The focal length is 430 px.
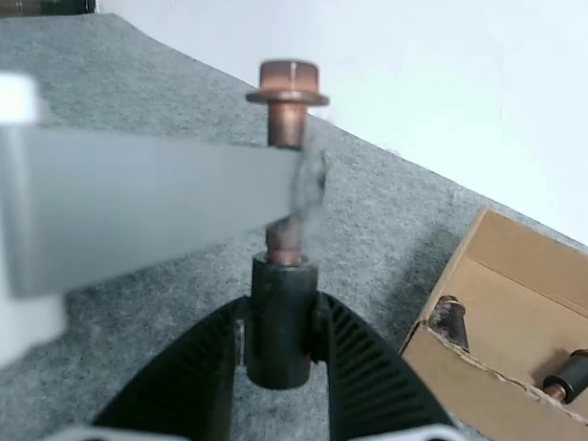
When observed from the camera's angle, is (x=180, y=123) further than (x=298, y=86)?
Yes

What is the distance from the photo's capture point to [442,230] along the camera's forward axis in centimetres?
41.9

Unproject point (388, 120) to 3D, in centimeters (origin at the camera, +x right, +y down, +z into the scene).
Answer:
(11.1, -11.8, 50.6)

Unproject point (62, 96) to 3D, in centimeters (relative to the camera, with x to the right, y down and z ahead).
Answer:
(-23.5, -12.6, 44.9)

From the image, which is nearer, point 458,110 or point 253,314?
point 253,314

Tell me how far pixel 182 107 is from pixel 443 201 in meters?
0.312

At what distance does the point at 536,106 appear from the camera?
428mm

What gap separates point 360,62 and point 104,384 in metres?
0.418

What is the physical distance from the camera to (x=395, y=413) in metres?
0.080

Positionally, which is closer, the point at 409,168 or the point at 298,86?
the point at 298,86

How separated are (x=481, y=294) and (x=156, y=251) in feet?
1.047

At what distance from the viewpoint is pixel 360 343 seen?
0.101m

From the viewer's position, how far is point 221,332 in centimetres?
10.5

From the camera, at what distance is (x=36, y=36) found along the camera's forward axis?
562 mm

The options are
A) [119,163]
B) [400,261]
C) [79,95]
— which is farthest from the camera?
[79,95]

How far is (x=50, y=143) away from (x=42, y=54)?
0.559 meters

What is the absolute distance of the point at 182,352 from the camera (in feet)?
0.315

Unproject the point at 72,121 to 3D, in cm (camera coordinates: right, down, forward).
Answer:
(-20.7, -9.2, 41.3)

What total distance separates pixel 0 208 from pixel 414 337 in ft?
0.696

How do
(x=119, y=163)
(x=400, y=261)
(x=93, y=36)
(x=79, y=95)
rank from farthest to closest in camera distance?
(x=93, y=36) > (x=79, y=95) > (x=400, y=261) > (x=119, y=163)

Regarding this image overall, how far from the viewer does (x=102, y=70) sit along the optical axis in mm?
525

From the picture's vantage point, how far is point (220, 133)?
469 millimetres

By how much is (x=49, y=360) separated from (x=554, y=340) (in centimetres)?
33.4
